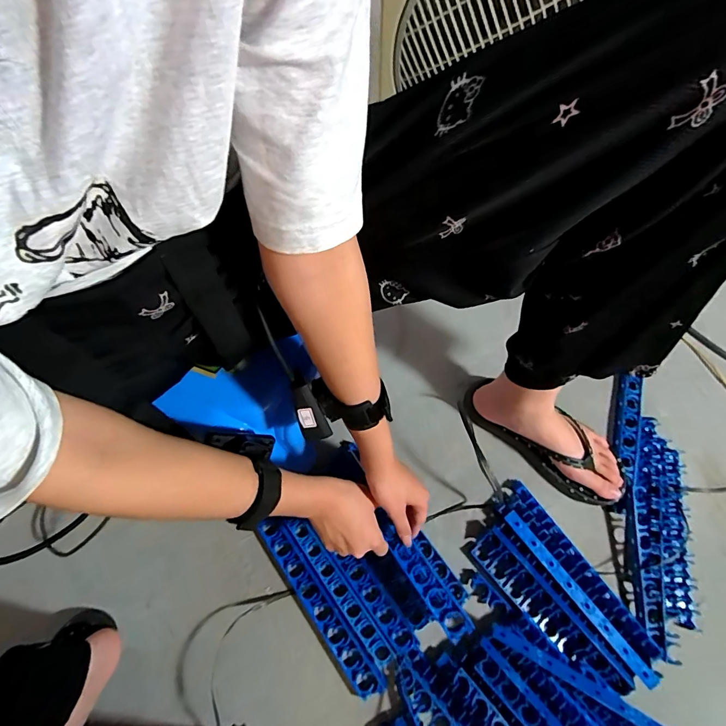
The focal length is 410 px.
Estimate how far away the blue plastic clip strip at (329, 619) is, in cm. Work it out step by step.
Opposite edges: (267, 521), (375, 693)
Physical size ~ 27.0 cm
Apparent size = sqrt((375 - 267)**2 + (693 - 521)**2) = 203 px
Distance from the camera = focal length * physical size / apparent size = 410 * 27.0 / 203 = 54.5 cm
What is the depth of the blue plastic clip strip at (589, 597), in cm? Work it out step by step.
Opposite edges: (508, 496), (659, 679)
Physical size ~ 31.7 cm
Apparent size = sqrt((659 - 508)**2 + (679 - 496)**2) = 237 px
Distance from the camera = focal length * physical size / apparent size = 410 * 31.7 / 237 = 54.8 cm
